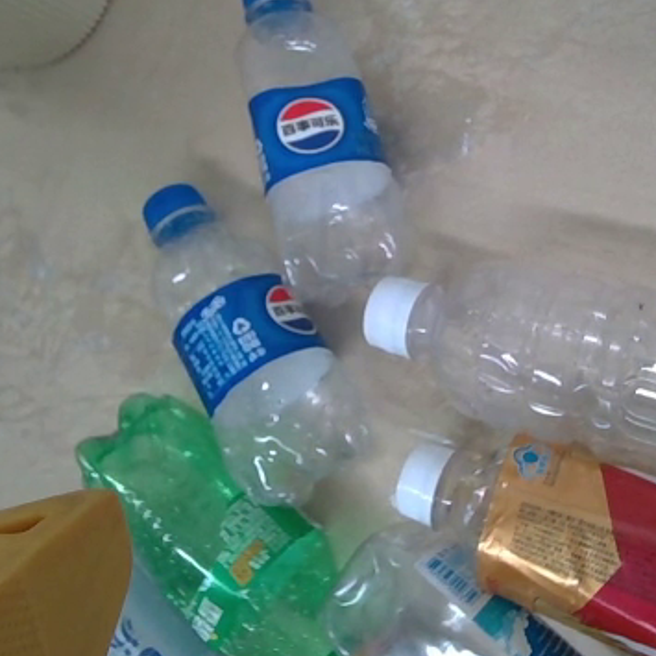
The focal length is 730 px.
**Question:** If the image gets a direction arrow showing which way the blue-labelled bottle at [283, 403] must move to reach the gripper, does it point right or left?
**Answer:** right

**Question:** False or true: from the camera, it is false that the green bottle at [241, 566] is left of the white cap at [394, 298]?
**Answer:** false

